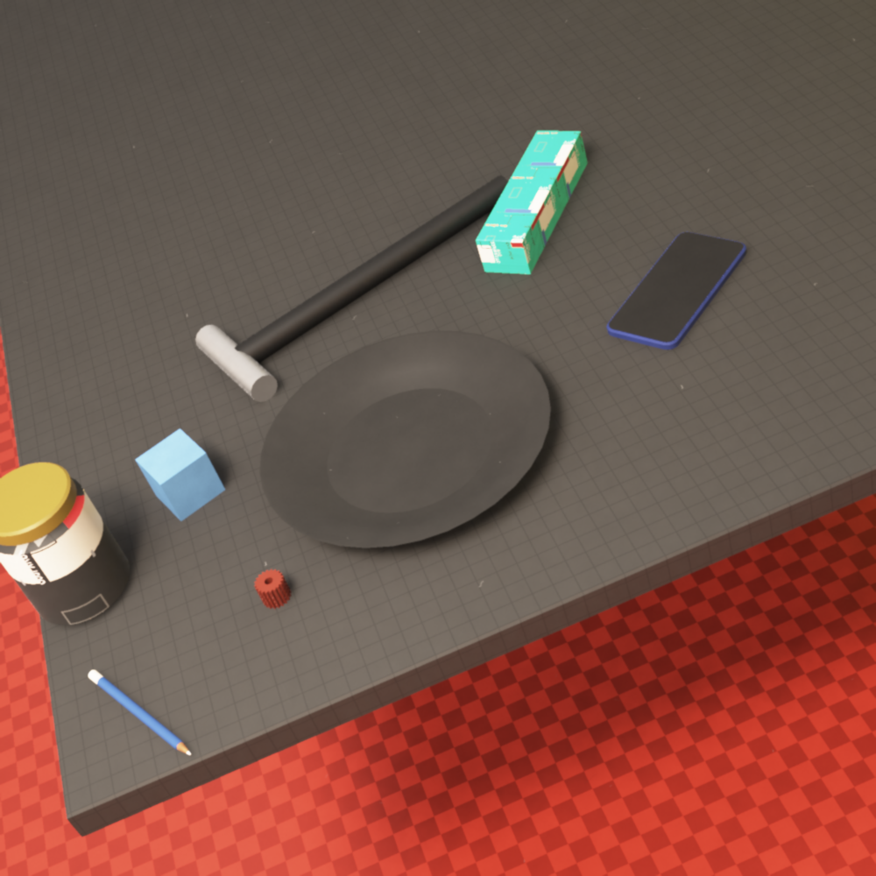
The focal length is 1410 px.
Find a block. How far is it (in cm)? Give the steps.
Location: (180, 474)
Endpoints: (159, 443), (202, 505)
Size in pixels = sqrt((202 - 159)^2 + (505 - 443)^2) = 75 px
Physical size ≈ 6.3 cm
Depth = focal length * physical size / size in pixels = 1410 * 6.3 / 75 = 118.4 cm
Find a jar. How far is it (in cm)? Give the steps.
Location: (58, 545)
Endpoints: (9, 473), (98, 614)
Size in pixels = sqrt((98 - 9)^2 + (614 - 473)^2) = 167 px
Physical size ≈ 13.1 cm
Depth = focal length * physical size / size in pixels = 1410 * 13.1 / 167 = 110.6 cm
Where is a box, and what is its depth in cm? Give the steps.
Location: (532, 202)
Endpoints: (506, 187), (559, 215)
Size in pixels = sqrt((559 - 506)^2 + (215 - 187)^2) = 60 px
Physical size ≈ 5.7 cm
Depth = focal length * physical size / size in pixels = 1410 * 5.7 / 60 = 133.9 cm
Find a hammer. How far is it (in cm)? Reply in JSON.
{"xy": [339, 294], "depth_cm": 131.5}
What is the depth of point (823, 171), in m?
1.29
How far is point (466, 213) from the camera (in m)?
1.36
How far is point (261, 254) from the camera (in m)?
1.43
